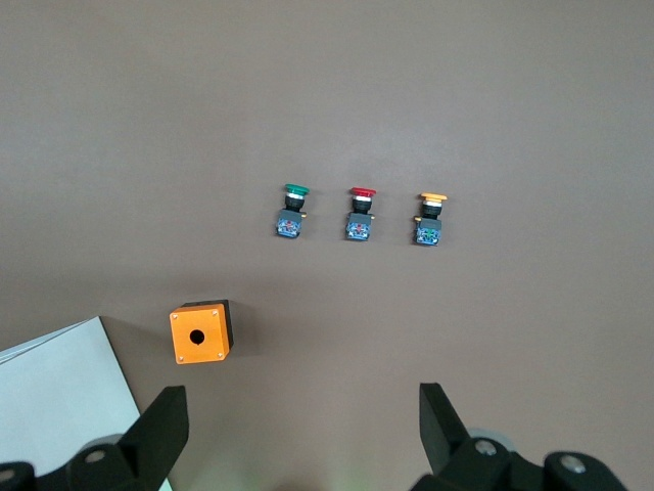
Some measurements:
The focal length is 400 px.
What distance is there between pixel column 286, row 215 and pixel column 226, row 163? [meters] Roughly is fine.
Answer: about 0.13 m
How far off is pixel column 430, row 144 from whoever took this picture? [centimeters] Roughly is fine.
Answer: about 61 cm
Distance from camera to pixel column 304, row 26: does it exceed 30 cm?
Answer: yes
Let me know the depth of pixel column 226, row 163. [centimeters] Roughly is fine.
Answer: about 61 cm
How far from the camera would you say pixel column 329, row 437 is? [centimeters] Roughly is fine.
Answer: about 66 cm
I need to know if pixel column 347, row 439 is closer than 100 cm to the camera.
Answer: yes
